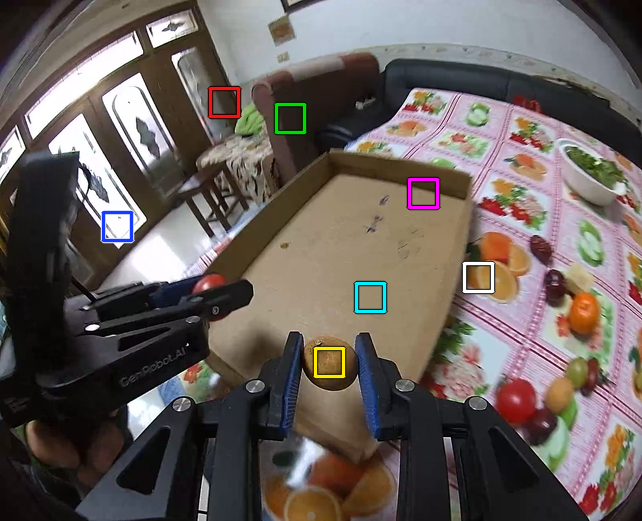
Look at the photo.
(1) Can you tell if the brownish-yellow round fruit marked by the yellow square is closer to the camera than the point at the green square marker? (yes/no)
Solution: yes
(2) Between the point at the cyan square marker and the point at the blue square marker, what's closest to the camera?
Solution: the point at the cyan square marker
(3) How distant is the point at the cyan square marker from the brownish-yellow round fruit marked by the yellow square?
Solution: 118 millimeters
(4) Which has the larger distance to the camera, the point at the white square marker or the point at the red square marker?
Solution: the point at the red square marker
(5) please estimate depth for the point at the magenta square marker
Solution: 282 millimeters
